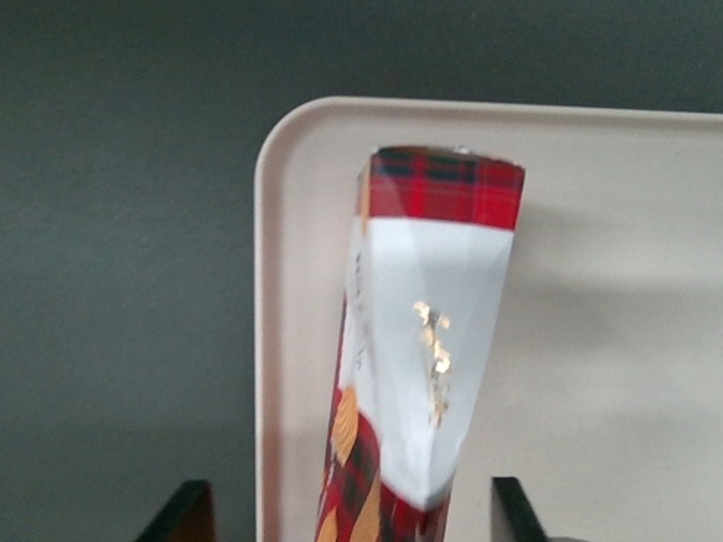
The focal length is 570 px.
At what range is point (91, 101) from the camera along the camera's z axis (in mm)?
247

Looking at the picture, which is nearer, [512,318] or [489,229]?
[489,229]

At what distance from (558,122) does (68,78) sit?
20.6cm

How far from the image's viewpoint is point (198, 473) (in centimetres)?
25.8

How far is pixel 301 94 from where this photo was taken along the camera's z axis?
0.246 meters

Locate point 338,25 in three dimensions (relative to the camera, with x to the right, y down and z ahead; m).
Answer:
(-0.009, -0.102, 0.244)

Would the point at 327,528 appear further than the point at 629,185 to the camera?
No

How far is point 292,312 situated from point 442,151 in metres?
0.126

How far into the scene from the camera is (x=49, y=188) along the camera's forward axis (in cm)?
25.0

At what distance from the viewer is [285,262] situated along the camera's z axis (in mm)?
248

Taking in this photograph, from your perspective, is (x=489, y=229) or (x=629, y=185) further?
(x=629, y=185)

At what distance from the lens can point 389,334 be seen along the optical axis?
0.481 feet

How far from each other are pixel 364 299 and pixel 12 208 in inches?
7.02

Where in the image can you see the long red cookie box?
[414,390]

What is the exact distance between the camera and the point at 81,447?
258 millimetres

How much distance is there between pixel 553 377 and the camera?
0.823 ft

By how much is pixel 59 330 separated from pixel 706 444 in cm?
29.9

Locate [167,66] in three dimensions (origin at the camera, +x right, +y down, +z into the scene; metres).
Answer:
(-0.080, -0.085, 0.246)
